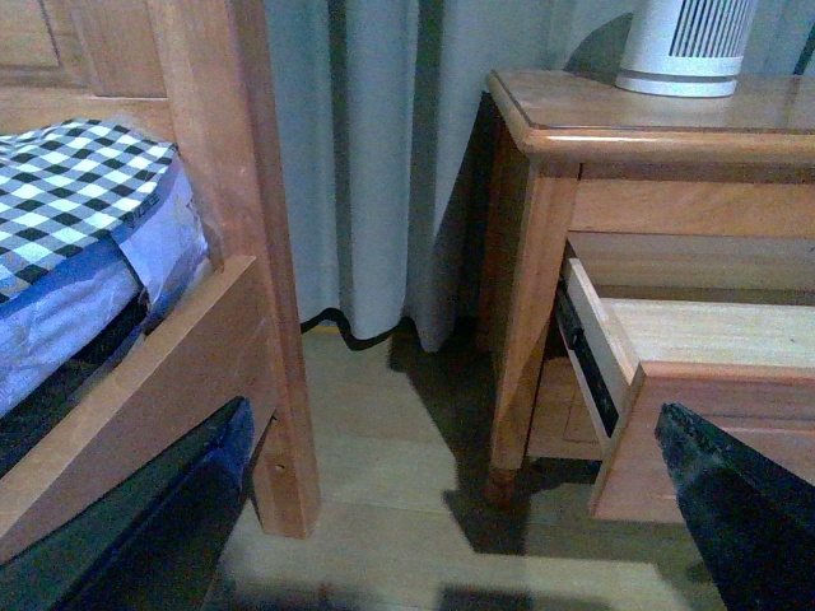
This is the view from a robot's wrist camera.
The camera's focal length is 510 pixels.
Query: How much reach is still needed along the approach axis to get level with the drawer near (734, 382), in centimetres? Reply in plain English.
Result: The forward distance from the fingertips along the approach axis to the drawer near (734, 382) is 13.1 cm.
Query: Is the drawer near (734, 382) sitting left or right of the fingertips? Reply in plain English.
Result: With the gripper as reference, the drawer near (734, 382) sits to the right.
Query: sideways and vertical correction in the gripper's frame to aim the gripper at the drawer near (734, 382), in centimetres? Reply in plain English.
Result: The alignment correction needed for the drawer near (734, 382) in the gripper's own frame is 16.1 cm to the right and 9.3 cm down.
